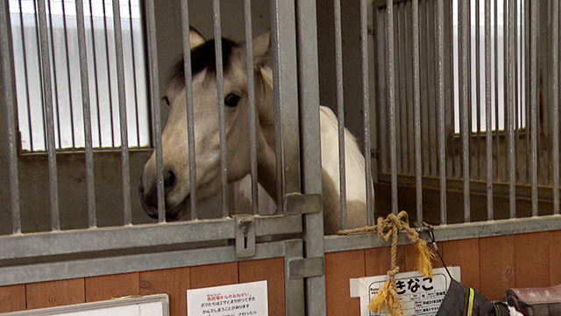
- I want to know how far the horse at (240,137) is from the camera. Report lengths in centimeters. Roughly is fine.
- 282 cm
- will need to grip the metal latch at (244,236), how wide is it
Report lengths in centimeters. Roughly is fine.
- 5 cm
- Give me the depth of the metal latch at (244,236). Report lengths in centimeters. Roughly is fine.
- 227 cm
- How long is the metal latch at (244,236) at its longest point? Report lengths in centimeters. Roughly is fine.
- 12 cm
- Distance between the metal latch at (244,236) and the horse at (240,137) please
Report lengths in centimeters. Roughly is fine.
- 63 cm
